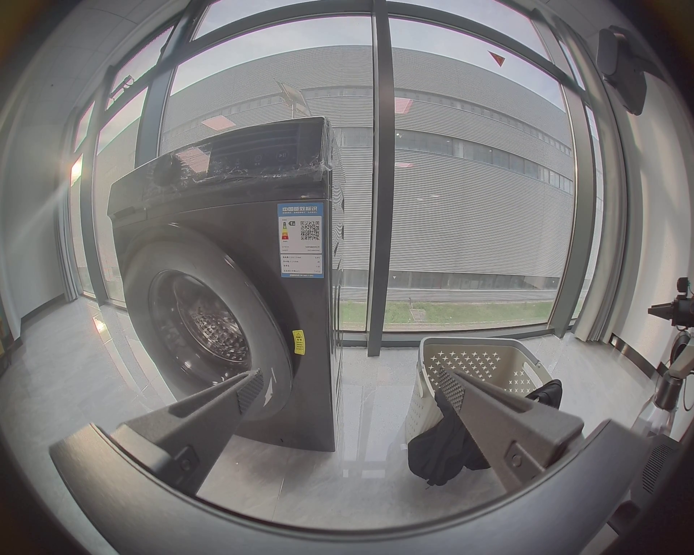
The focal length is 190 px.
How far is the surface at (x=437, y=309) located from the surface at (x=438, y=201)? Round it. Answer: 23 in
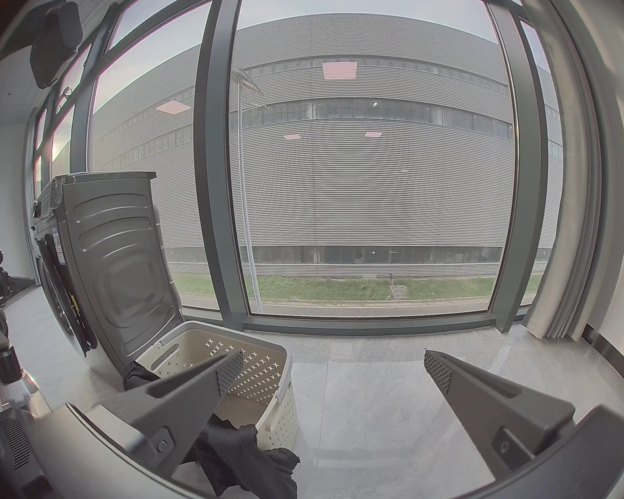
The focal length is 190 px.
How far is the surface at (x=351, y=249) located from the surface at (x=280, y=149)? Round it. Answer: 21 in
